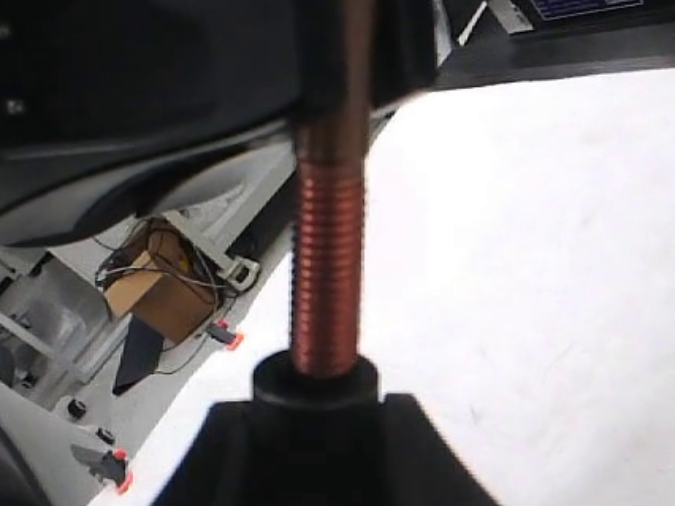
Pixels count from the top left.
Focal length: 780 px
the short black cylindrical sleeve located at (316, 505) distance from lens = 102 mm
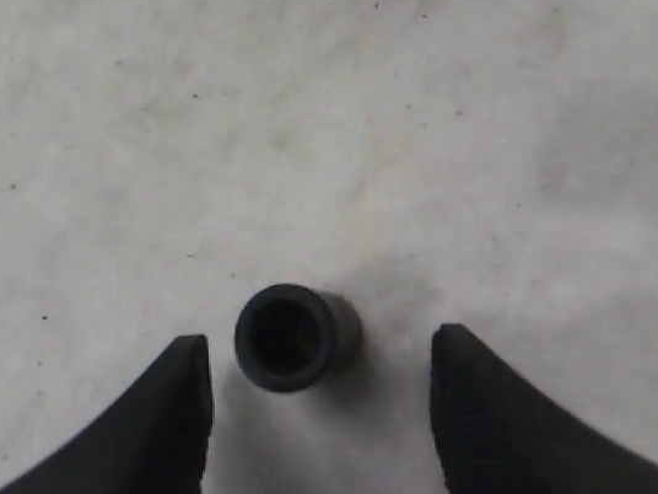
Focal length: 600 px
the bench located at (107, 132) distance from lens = 151 mm
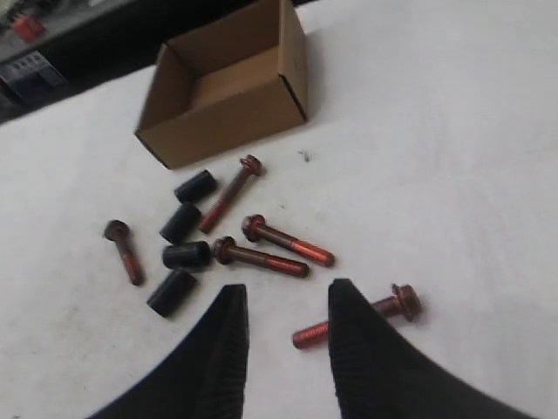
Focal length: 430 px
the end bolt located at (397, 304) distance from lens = 228 mm
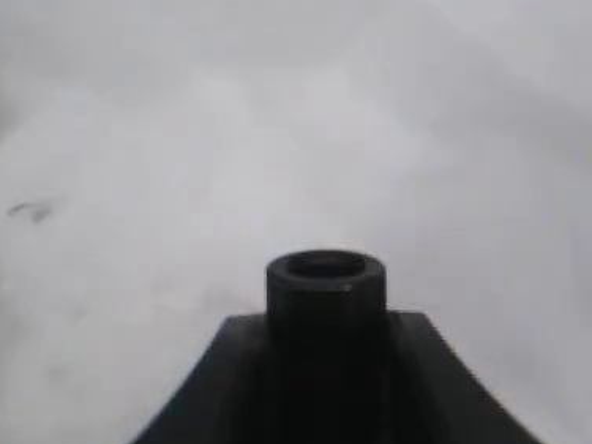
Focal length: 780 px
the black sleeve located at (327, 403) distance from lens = 106 mm
